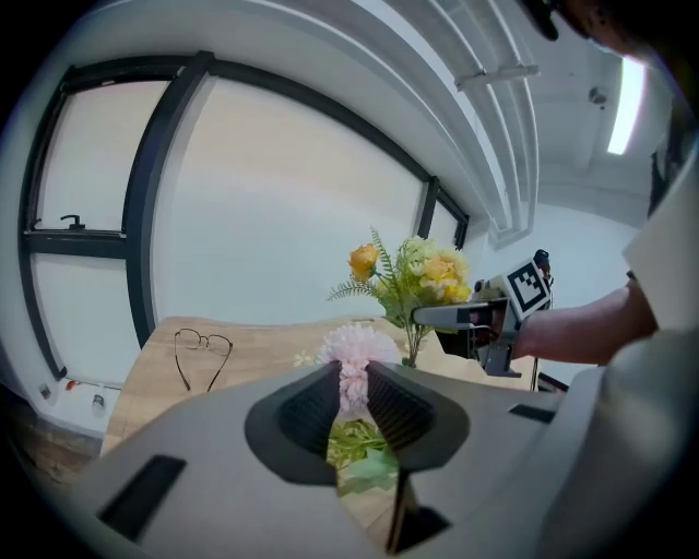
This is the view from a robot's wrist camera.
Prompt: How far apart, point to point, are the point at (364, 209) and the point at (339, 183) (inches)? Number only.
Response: 8.9

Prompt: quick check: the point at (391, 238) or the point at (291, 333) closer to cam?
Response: point at (291, 333)

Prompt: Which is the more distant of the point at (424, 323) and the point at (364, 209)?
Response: point at (364, 209)

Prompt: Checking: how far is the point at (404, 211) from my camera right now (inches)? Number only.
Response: 46.9

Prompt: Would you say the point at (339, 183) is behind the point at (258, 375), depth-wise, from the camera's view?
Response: Yes

